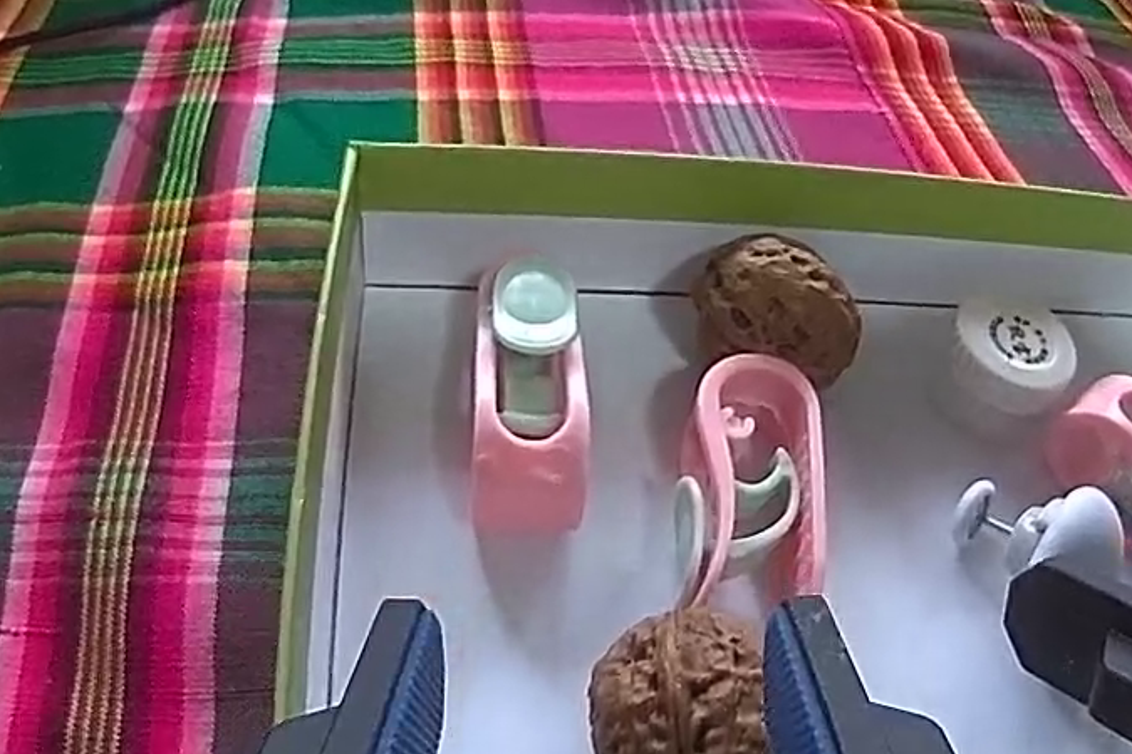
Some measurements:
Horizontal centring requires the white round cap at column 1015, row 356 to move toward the left.
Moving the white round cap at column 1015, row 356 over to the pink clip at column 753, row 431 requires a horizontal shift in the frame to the left.
